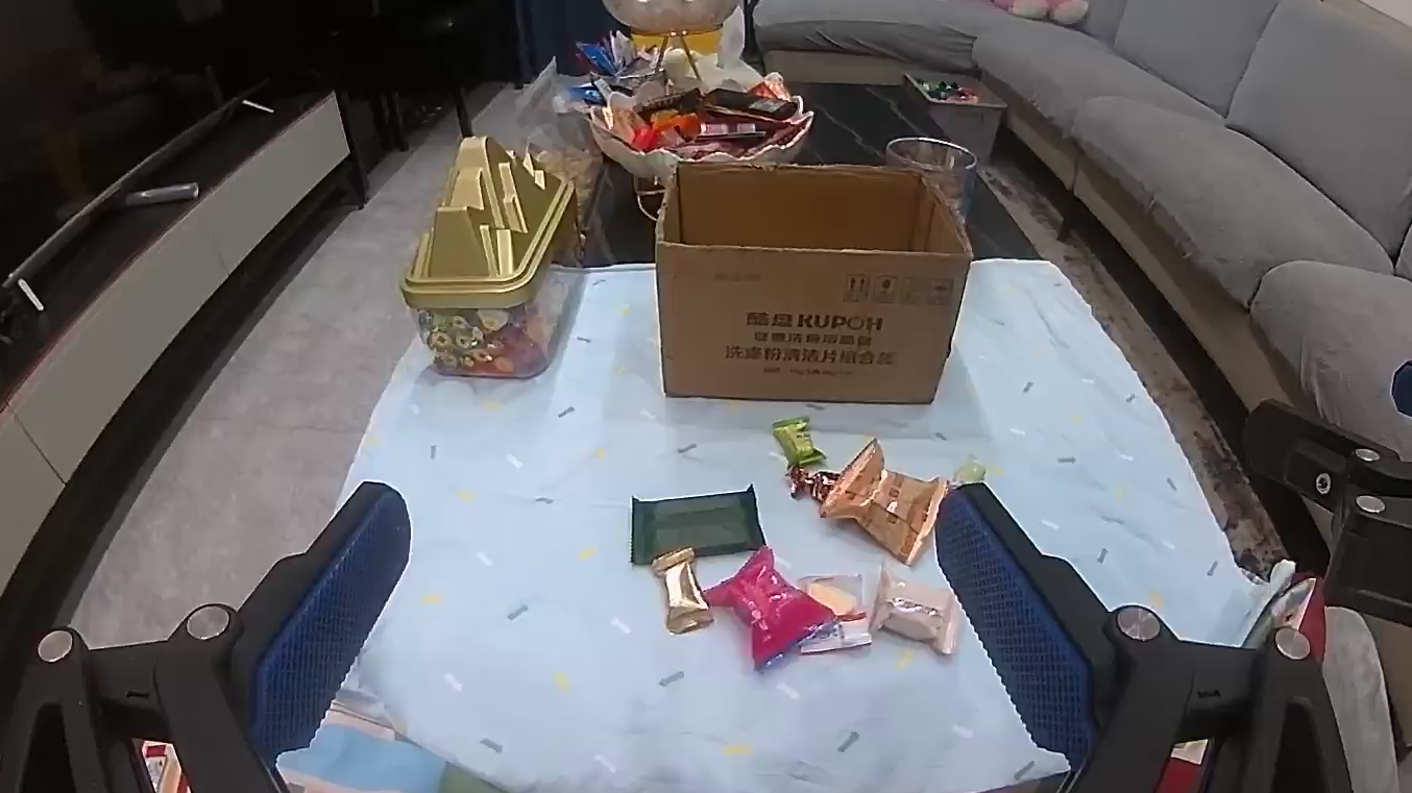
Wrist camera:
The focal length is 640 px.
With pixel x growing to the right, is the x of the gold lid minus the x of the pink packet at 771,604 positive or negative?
Negative.

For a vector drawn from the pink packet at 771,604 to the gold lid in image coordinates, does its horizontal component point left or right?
Left.

